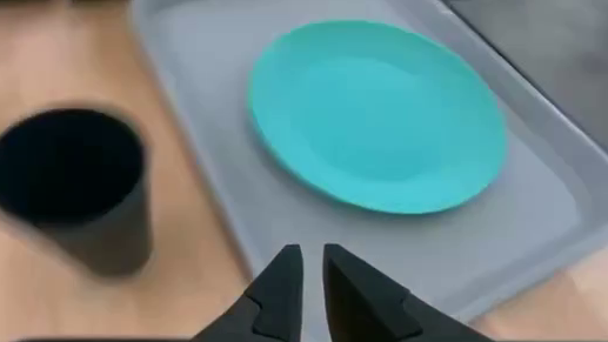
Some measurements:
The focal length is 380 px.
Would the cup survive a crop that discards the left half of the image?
No
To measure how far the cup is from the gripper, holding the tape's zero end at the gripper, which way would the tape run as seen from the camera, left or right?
Left
